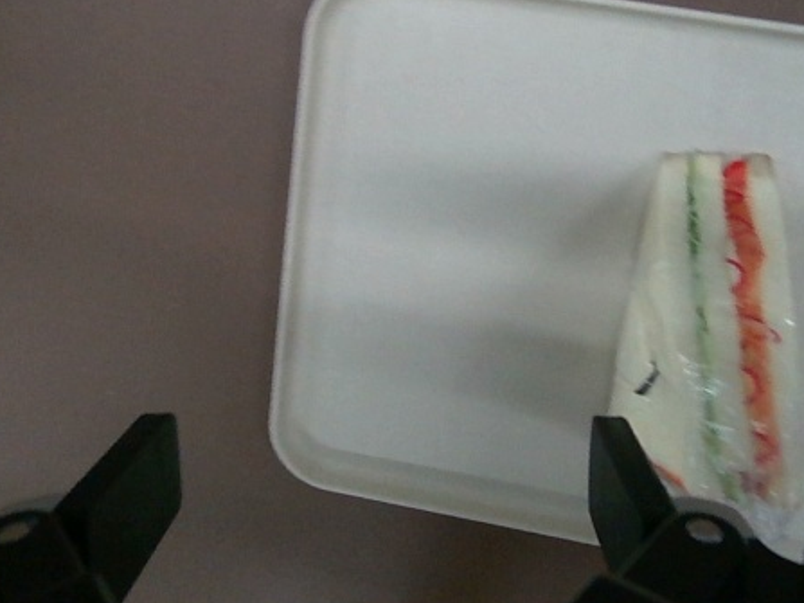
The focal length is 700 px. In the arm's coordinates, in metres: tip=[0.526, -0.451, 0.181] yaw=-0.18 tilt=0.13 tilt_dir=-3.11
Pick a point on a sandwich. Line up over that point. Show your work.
Sandwich: pixel (720, 328)
Spot straight below the gripper: (462, 236)
Error right in the image: about 0.120 m
Error up in the image: about -0.038 m
Image right, in the arm's axes = (cos(yaw), sin(yaw)) = (cos(-0.18), sin(-0.18)) = (0.984, -0.179)
Image up, in the arm's axes = (-sin(yaw), cos(yaw)) = (0.179, 0.984)
Move = error right * image right + error up * image up = 0.120 * (0.984, -0.179) + (-0.038) * (0.179, 0.984) = (0.111, -0.059) m
Goal = tip + move = (0.526, -0.451) + (0.111, -0.059) = (0.637, -0.510) m
Length of the move = sqrt(0.111^2 + (-0.059)^2) = 0.126 m
Lined up before moving (within 0.02 m)? 0.126 >= 0.02, so no
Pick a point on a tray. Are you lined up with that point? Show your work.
Tray: pixel (439, 229)
Spot straight below the gripper: (462, 236)
Error right in the image: about -0.011 m
Error up in the image: about 0.003 m
Image right, in the arm's axes = (cos(yaw), sin(yaw)) = (cos(-0.18), sin(-0.18)) = (0.984, -0.179)
Image up, in the arm's axes = (-sin(yaw), cos(yaw)) = (0.179, 0.984)
Move = error right * image right + error up * image up = -0.011 * (0.984, -0.179) + 0.003 * (0.179, 0.984) = (-0.010, 0.005) m
Goal = tip + move = (0.526, -0.451) + (-0.010, 0.005) = (0.516, -0.446) m
Length of the move = sqrt((-0.010)^2 + 0.005^2) = 0.011 m
Lined up (within 0.02 m)? 0.011 < 0.02, so yes
